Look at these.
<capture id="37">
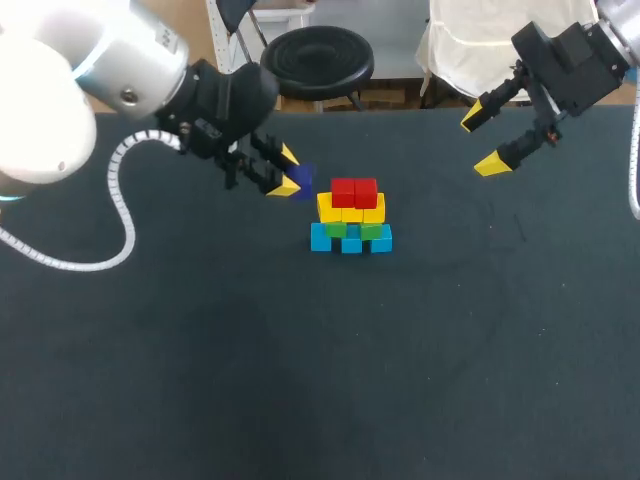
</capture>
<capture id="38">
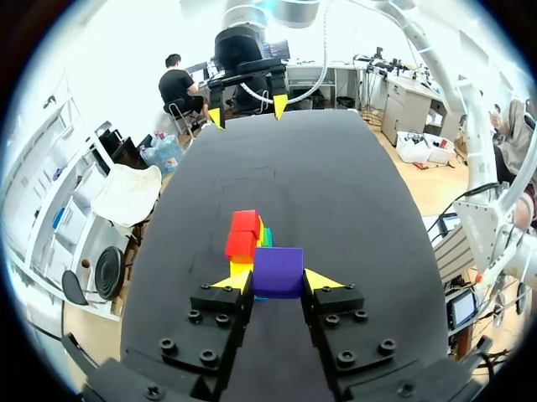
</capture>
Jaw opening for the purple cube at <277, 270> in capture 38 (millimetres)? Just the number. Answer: 31
